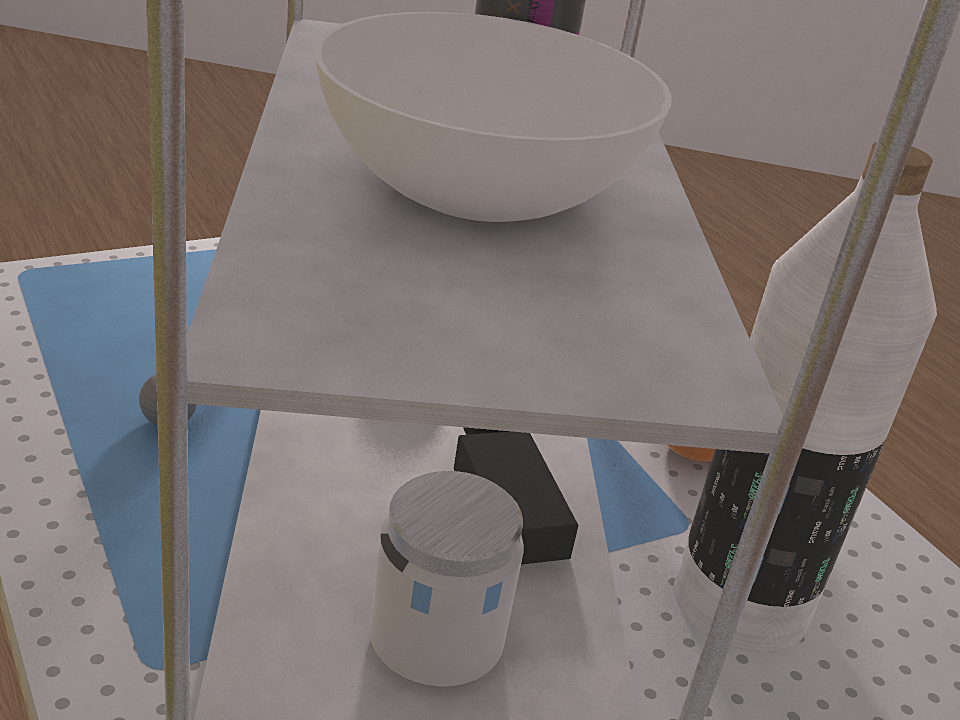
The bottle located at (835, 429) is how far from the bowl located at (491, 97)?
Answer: 264 mm
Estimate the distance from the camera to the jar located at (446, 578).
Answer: 581 mm
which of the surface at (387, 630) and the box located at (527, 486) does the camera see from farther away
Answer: the box located at (527, 486)
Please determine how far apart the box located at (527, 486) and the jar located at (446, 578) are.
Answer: 164 mm
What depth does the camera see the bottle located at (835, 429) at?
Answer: 602 mm
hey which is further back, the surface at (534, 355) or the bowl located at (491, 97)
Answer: the bowl located at (491, 97)
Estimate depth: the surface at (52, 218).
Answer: 2748 mm
